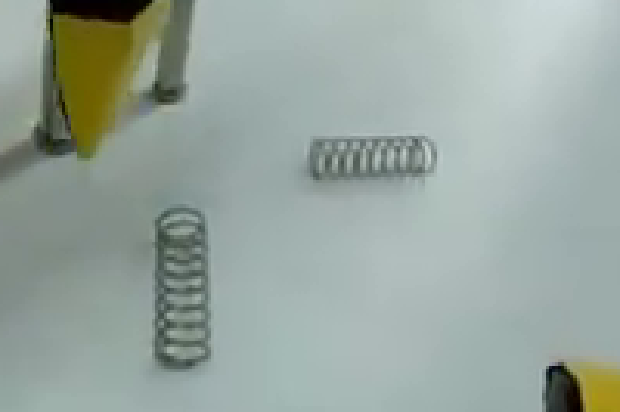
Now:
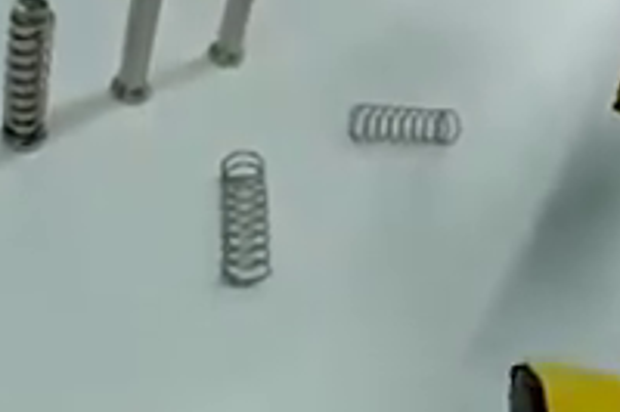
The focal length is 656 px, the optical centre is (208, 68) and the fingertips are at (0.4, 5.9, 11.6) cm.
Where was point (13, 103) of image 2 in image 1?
out of view
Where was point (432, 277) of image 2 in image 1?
[410, 337]
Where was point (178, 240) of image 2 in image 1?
[106, 317]
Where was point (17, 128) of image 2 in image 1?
out of view
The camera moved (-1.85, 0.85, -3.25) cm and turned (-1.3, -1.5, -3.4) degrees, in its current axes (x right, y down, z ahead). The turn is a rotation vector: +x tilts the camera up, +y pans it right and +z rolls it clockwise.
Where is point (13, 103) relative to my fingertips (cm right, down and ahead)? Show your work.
Match in image 1: out of view, so can't triangulate
Depth by eye ≈ 22.1 cm
Right of the camera ≈ -6.8 cm
Down from the camera ≈ 1.2 cm
From the fingertips = (right, down, depth) − fingertips = (-6.8, 1.2, 22.1) − (0.4, 5.9, 11.6) = (-7.2, -4.7, 10.5) cm
Between the fingers? no
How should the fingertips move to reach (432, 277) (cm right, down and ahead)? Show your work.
Match in image 1: (410, 337)
Lens distortion: too large to triangulate
Depth by eye ≈ 22.0 cm
Right of the camera ≈ 8.1 cm
Down from the camera ≈ 7.6 cm
From the fingertips = (right, down, depth) − fingertips = (8.1, 7.6, 22.0) − (0.4, 5.9, 11.6) = (7.7, 1.7, 10.4) cm
Between the fingers? no
